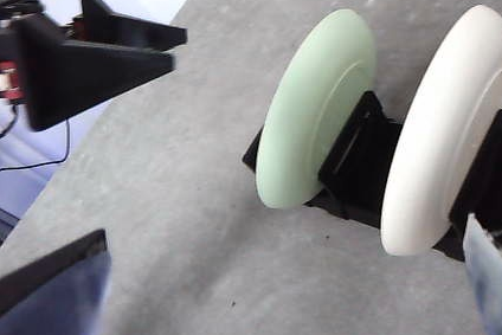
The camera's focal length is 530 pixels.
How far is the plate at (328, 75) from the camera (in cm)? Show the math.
True span ≈ 18.7 cm
Edge pixels: (266, 205), (359, 15)
Apparent span = sqrt((359 - 266)^2 + (205 - 15)^2) = 212 px
Depth = focal length * true span / apparent span = 530 * 18.7 / 212 = 46.8 cm
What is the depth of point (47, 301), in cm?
8.8
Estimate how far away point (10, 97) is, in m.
0.305
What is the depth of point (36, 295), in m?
0.084
